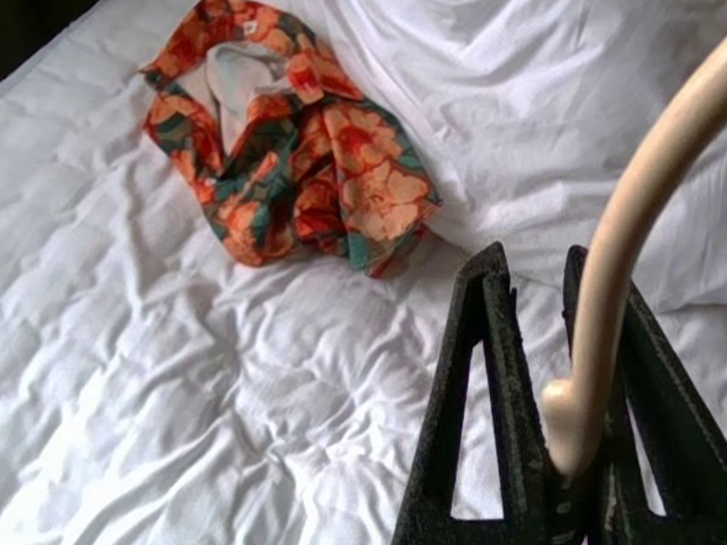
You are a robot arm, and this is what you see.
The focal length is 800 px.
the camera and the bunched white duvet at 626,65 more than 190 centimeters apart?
No.
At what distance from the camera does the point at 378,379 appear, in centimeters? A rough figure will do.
About 83 centimeters.
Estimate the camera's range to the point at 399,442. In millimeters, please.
About 778 millimeters.
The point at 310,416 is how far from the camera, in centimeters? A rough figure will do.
About 80 centimeters.
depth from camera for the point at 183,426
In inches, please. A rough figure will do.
About 31 inches.
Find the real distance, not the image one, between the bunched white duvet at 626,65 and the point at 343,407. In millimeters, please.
About 447 millimeters.
